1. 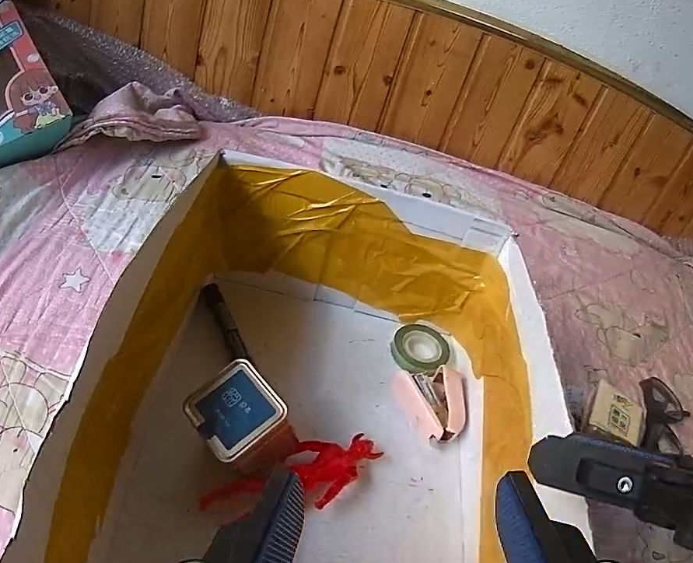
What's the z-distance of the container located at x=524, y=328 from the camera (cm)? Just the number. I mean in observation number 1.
27.8
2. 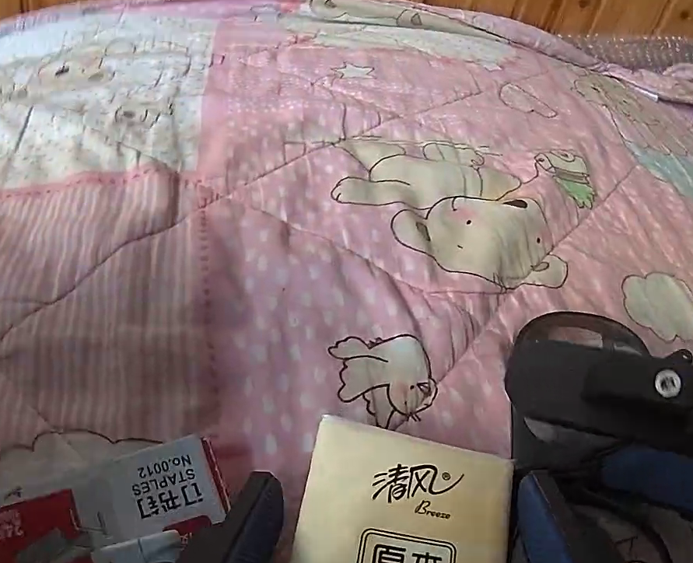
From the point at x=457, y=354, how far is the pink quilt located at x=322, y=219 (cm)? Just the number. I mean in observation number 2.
7.9
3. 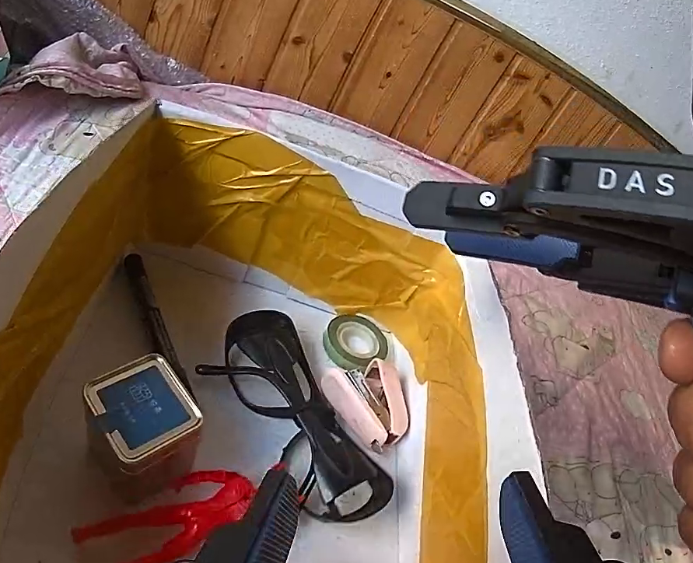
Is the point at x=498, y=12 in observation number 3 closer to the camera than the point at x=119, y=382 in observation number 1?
No.
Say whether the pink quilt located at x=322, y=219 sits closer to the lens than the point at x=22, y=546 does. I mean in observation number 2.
No.
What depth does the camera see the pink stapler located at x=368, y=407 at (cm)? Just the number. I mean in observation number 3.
28.9
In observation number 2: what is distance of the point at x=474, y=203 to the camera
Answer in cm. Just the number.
22.3
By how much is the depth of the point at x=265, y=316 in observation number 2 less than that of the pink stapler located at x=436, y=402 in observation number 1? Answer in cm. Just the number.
16.9
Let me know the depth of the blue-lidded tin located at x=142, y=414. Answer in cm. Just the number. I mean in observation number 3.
19.9
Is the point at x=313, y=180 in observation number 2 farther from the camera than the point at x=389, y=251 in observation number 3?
No.
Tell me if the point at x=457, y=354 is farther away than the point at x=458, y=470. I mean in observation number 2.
Yes.
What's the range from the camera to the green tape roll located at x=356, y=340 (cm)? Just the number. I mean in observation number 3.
35.0
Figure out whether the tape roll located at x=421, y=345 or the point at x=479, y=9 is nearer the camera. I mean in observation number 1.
tape roll located at x=421, y=345
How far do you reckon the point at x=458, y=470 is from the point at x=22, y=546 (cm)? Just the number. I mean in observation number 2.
11.6
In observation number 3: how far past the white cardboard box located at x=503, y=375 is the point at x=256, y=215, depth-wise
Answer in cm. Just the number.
10.2
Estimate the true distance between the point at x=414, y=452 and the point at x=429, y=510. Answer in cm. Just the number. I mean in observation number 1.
4.5
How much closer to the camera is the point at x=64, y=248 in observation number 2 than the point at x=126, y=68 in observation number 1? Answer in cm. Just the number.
41.2
